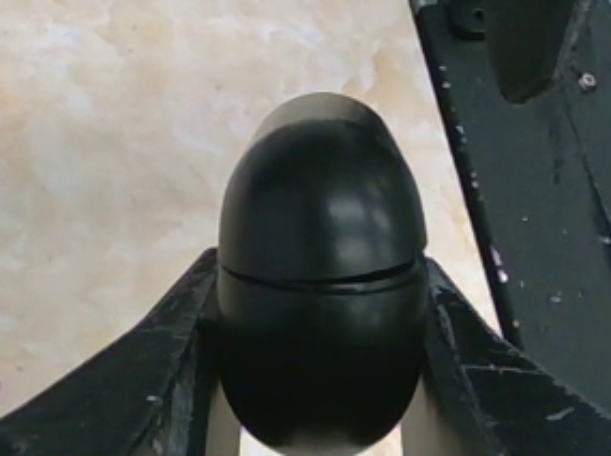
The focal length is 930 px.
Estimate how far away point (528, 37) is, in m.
0.145
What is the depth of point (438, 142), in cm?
43.9
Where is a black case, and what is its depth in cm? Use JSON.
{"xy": [320, 185], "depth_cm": 9.8}
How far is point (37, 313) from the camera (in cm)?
34.9
